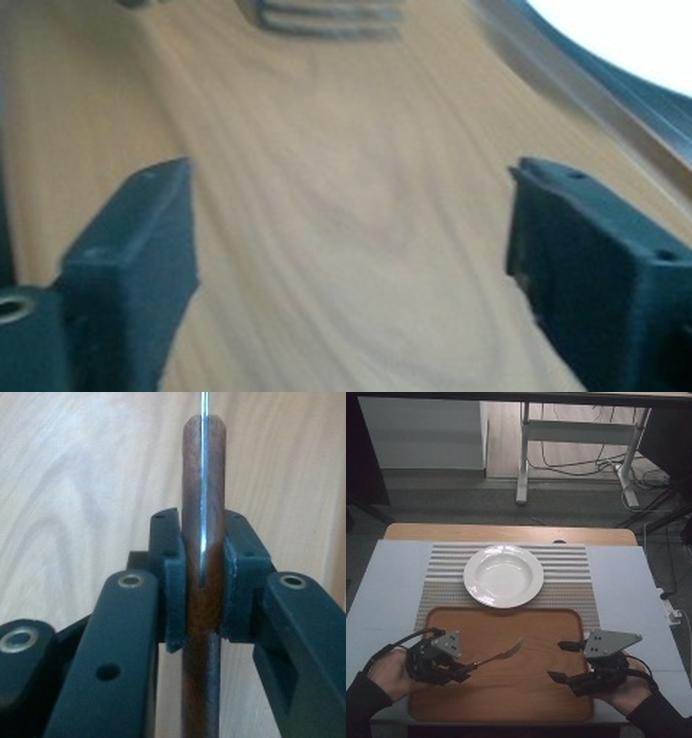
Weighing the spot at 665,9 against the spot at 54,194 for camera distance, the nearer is the spot at 54,194.
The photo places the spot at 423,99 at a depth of 10.8 in.
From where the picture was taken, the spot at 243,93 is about 10.6 in away.
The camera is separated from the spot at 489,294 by 8.5 in.
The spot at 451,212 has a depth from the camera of 9.3 in.
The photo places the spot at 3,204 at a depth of 8.9 in.
